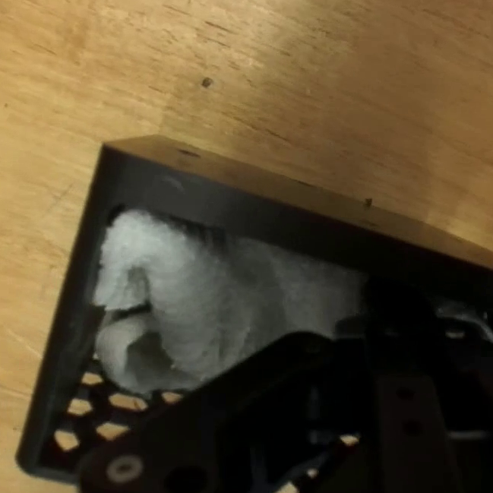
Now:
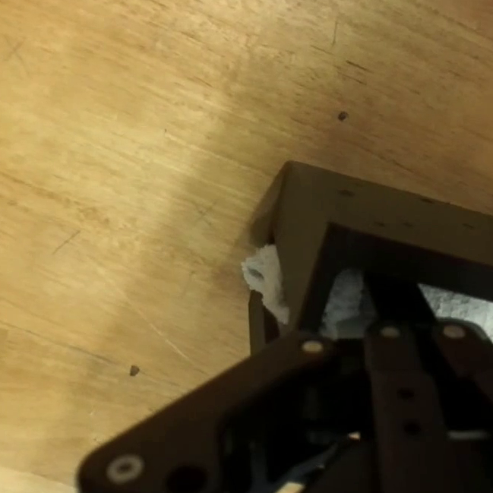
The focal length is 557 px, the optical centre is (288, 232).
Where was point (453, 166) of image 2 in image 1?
[335, 134]
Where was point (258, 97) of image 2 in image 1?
[110, 65]
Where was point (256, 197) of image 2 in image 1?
hidden
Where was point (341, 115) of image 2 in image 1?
[205, 82]
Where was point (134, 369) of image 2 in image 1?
out of view
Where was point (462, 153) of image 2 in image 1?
[343, 118]
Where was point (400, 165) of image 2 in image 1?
[276, 135]
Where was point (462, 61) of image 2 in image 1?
[333, 19]
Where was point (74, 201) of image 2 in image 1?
out of view
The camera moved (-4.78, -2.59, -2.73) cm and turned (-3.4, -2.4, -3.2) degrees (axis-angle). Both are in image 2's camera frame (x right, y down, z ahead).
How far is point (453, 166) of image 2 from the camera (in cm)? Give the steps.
In image 1: (335, 134)
Lens distortion: small
With the camera's turn undone = (335, 134) rotated by (3.4, 2.4, 3.2) degrees = (366, 102)
Disparity in x = 366 − 453 = -87 px
Pixels from centre = 366 − 288 = 78 px
Depth = (focal length × move right − pixels from centre × move ahead) ÷ disparity = (557 × (-4.78) − 78 × (-2.73)) ÷ (-87) = (-2662.46 − (-212.94)) ÷ (-87) = -2449.52 ÷ (-87) = 28.2 cm
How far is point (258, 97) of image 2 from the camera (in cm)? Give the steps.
In image 1: (110, 65)
Lens distortion: small
With the camera's turn undone = (110, 65) rotated by (3.4, 2.4, 3.2) degrees = (143, 21)
Disparity in x = 143 − 258 = -115 px
Pixels from centre = 143 − 288 = -145 px
Depth = (focal length × move right − pixels from centre × move ahead) ÷ disparity = (557 × (-4.78) − (-145) × (-2.73)) ÷ (-115) = (-2662.46 − 395.85) ÷ (-115) = -3058.31 ÷ (-115) = 26.6 cm
